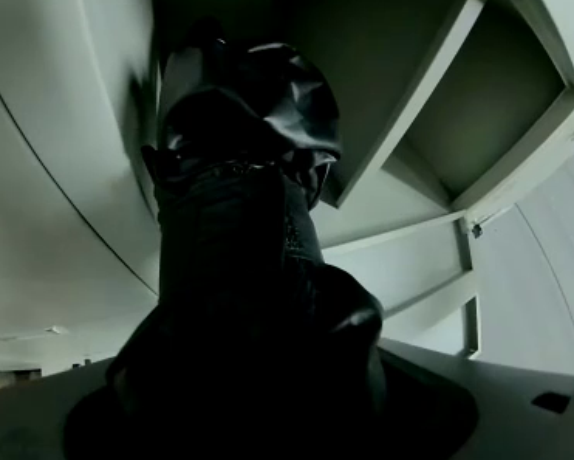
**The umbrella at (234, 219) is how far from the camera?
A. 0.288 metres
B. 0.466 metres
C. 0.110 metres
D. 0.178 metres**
C

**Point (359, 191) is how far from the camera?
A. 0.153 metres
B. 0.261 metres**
B

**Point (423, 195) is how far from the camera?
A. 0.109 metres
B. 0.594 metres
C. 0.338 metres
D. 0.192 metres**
C

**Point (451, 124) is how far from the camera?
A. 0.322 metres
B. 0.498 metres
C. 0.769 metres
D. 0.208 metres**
A

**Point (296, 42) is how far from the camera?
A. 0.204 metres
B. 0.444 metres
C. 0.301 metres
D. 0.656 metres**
C

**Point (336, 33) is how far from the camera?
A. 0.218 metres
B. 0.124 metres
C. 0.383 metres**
A

